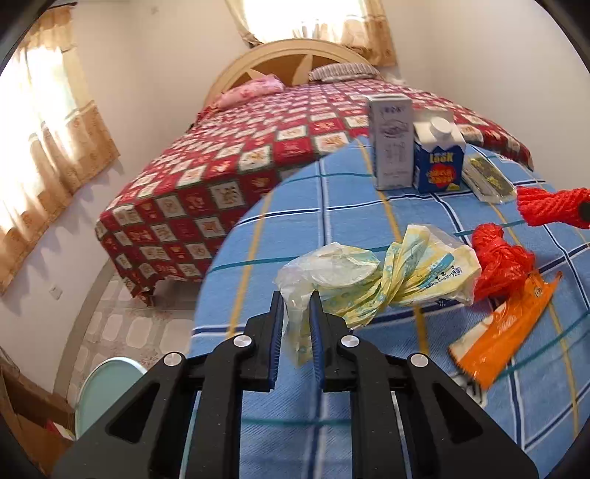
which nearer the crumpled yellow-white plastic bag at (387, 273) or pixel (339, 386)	Pixel (339, 386).
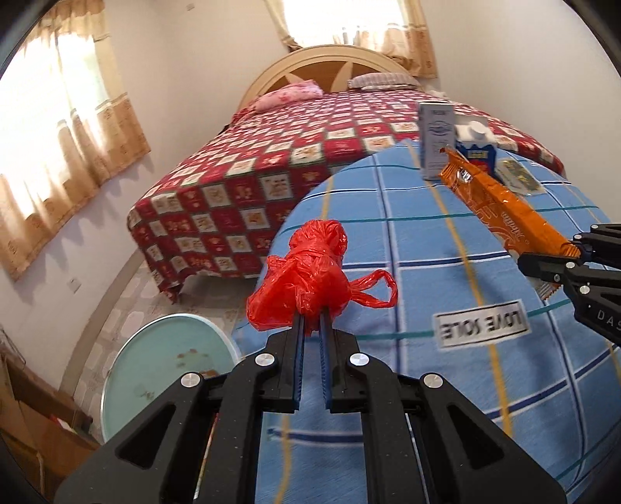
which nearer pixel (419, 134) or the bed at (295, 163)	Pixel (419, 134).
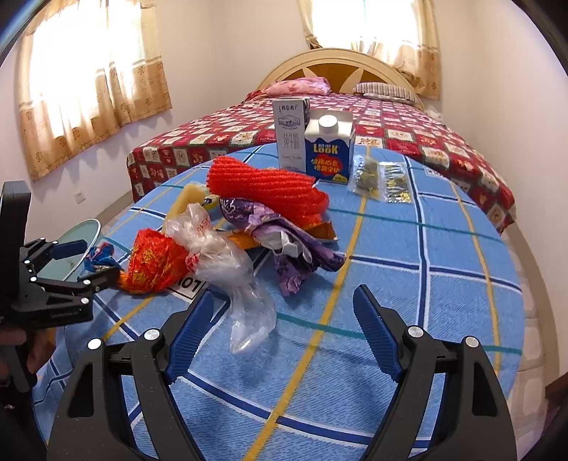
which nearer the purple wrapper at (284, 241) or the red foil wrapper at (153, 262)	The purple wrapper.
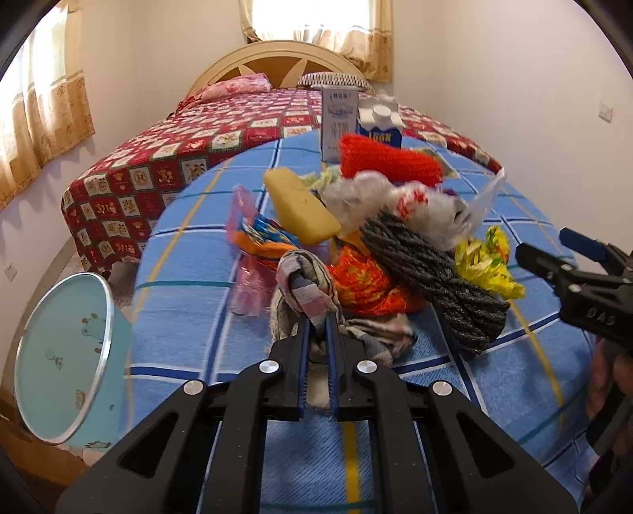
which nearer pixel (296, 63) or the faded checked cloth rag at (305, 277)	The faded checked cloth rag at (305, 277).
